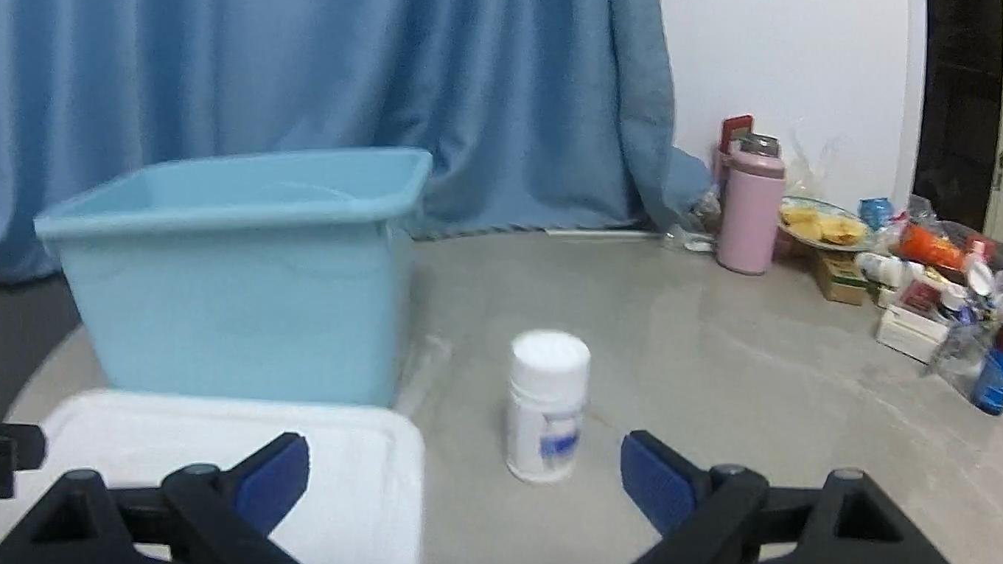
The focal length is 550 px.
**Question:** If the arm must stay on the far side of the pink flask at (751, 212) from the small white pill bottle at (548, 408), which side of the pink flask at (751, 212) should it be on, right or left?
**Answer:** Right

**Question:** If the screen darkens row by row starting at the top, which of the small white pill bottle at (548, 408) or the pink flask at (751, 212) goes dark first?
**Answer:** The pink flask

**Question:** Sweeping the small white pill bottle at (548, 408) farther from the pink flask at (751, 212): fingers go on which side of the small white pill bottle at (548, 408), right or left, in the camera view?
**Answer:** Right

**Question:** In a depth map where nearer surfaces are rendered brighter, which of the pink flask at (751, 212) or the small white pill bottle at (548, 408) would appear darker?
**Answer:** The pink flask

